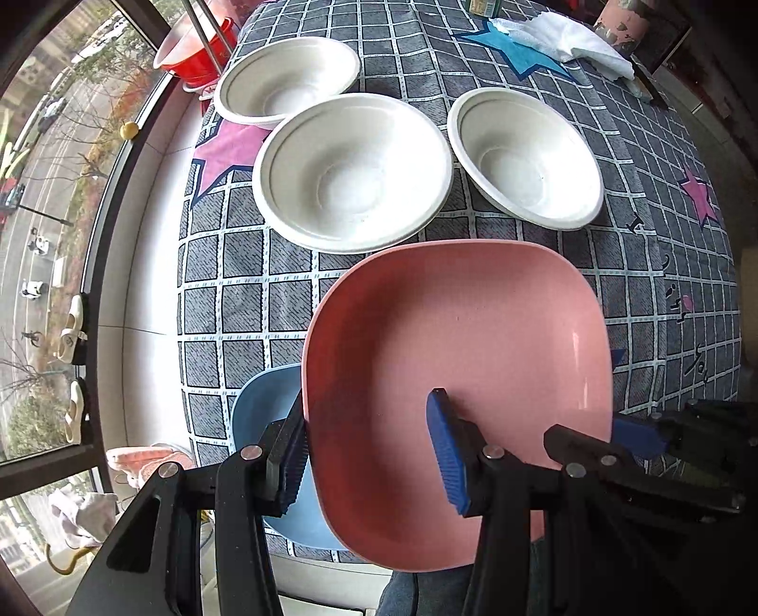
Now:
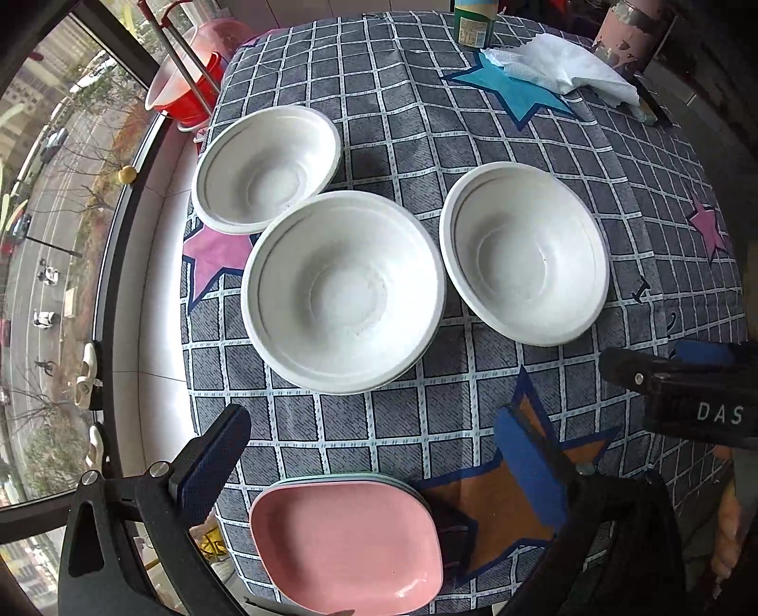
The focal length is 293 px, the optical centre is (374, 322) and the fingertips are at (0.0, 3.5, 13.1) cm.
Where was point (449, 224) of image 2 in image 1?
[455, 123]
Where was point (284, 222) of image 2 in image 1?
[300, 115]
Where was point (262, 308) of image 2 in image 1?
[273, 186]
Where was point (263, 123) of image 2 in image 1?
[286, 50]
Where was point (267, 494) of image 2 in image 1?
[250, 385]
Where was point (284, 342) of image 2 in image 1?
[292, 215]
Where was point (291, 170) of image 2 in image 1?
[307, 91]
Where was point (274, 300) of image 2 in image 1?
[285, 181]
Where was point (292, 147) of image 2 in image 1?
[310, 72]
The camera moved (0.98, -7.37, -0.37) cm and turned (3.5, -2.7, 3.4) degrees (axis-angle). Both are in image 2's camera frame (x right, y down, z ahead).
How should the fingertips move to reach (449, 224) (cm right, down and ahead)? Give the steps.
In image 1: (455, 123)
Lens distortion: too large to triangulate
Depth ≈ 17.6 cm
Right of the camera ≈ 4.8 cm
Down from the camera ≈ -6.3 cm
From the fingertips = (right, down, depth) - fingertips = (4.8, -6.3, 17.6) - (0.0, 3.5, 13.1) = (4.8, -9.8, 4.5) cm
Between the fingers? no
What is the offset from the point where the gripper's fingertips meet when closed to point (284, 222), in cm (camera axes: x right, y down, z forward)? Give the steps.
In image 1: (300, 115)
Lens distortion: too large to triangulate
Depth ≈ 19.3 cm
Right of the camera ≈ -6.4 cm
Down from the camera ≈ -7.1 cm
From the fingertips = (right, down, depth) - fingertips = (-6.4, -7.1, 19.3) - (0.0, 3.5, 13.1) = (-6.4, -10.6, 6.2) cm
Between the fingers? no
